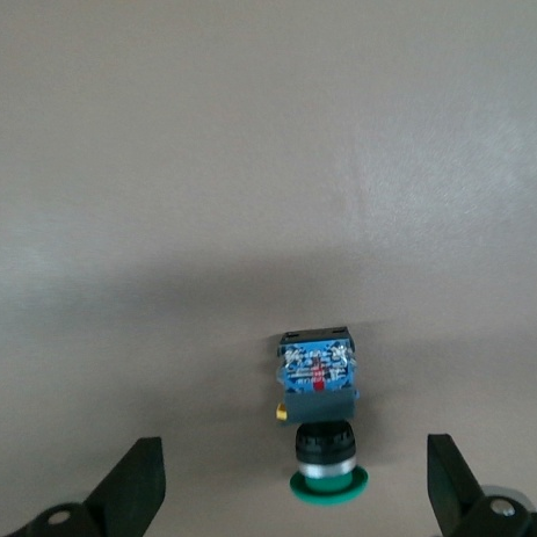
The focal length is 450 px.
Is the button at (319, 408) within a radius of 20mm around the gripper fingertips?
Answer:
No
